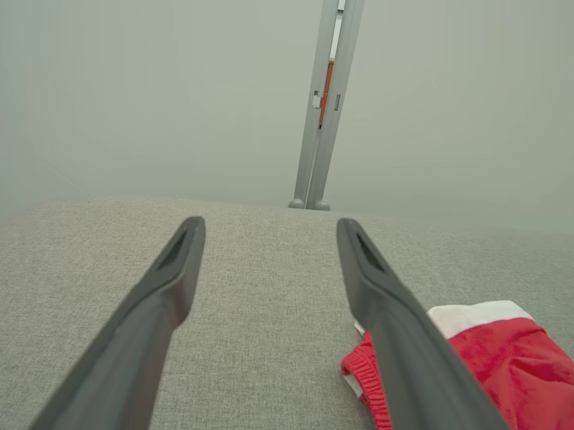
Operator: Next: the surface at (559, 277) or the surface at (482, 343), which is closer to the camera?
Robot: The surface at (482, 343)
Operator: Give me the depth of the surface at (375, 115). A rough figure will do.
Robot: 769 millimeters
Operator: Is the gap between the camera and the surface at (548, 15) smaller than 1600 millimeters?
Robot: Yes
